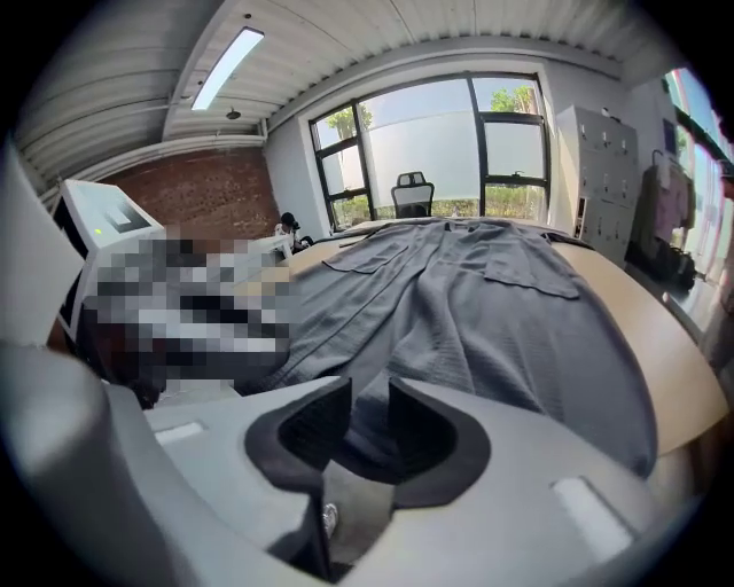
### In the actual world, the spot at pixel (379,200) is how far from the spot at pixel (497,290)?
approximately 2.93 meters

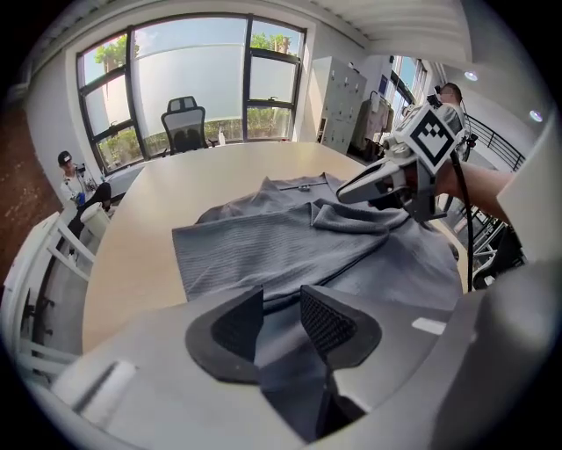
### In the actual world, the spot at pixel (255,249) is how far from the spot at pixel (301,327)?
approximately 0.12 meters

